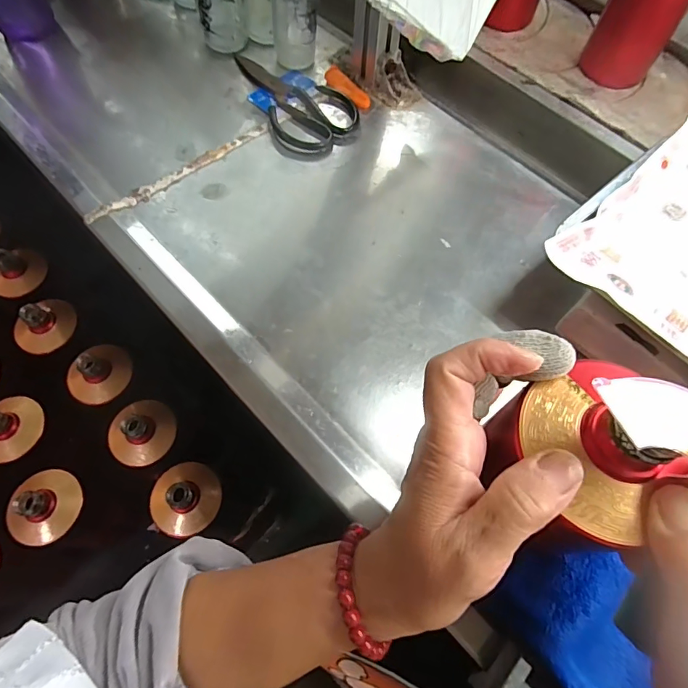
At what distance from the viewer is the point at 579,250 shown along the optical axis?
389mm

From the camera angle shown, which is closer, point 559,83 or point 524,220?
point 524,220

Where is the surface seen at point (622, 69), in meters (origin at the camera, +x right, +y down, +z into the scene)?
(0.337, -0.333, 0.541)

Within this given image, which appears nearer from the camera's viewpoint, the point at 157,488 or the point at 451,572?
the point at 451,572

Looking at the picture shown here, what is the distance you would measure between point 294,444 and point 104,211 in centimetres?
30.4

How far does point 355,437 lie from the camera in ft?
1.213

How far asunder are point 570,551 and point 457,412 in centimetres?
17.3

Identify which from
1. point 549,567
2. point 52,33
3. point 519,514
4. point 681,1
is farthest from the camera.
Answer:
point 52,33

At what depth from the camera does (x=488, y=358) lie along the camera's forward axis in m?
0.188

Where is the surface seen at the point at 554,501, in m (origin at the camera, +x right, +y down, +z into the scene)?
(0.081, 0.061, 0.172)

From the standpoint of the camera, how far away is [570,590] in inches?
10.89

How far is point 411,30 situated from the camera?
457mm

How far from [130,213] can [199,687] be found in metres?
0.407

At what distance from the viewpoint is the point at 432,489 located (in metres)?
0.184

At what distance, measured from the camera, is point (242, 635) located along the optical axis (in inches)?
8.74

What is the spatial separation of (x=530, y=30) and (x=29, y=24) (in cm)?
64.7

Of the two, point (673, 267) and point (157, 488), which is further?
point (157, 488)

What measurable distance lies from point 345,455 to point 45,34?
66.4 centimetres

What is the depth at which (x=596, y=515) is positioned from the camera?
179mm

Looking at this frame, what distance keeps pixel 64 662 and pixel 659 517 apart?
0.286 metres

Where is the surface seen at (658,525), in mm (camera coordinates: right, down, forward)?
(122, 70, 173)

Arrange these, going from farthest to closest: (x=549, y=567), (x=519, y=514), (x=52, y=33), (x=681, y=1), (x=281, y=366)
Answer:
(x=52, y=33), (x=681, y=1), (x=281, y=366), (x=549, y=567), (x=519, y=514)

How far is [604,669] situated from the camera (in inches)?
10.65
